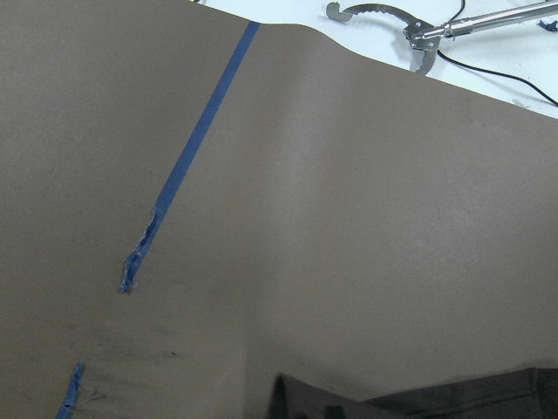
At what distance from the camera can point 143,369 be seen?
23.3 cm

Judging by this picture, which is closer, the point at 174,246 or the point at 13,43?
the point at 174,246

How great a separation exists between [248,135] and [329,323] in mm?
150

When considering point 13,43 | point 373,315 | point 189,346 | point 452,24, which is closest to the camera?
point 189,346

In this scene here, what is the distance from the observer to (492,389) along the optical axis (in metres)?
0.249

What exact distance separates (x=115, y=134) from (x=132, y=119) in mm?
18

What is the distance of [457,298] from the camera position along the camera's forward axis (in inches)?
10.75

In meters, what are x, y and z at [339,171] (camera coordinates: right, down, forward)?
(0.045, -0.030, 0.306)

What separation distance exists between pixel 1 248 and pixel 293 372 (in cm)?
19.7

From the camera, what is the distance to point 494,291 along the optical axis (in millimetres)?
278

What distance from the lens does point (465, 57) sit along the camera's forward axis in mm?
526

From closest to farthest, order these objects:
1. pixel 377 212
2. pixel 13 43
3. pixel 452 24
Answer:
pixel 377 212, pixel 13 43, pixel 452 24

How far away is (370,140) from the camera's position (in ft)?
1.056

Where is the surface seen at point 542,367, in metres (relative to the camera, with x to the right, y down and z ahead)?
(0.169, 0.100, 0.259)

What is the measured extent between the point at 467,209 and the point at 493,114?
0.335ft

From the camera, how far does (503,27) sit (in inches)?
22.13

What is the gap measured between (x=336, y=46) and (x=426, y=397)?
0.286 metres

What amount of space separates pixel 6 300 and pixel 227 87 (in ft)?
0.701

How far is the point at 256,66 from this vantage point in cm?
34.1

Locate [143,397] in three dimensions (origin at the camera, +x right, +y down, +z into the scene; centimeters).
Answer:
(-7.6, 10.4, 22.7)

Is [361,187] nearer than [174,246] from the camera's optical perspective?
No

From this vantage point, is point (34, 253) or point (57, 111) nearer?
point (34, 253)

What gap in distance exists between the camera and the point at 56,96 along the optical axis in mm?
307
